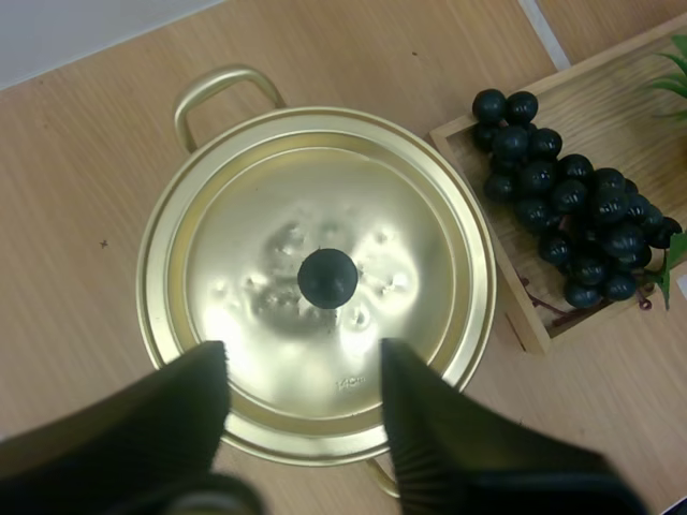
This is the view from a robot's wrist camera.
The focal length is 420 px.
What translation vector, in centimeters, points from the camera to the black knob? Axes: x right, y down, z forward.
-1.0, 0.7, 17.4
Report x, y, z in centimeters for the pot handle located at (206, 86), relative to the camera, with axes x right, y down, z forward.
-6.4, -7.5, 18.4
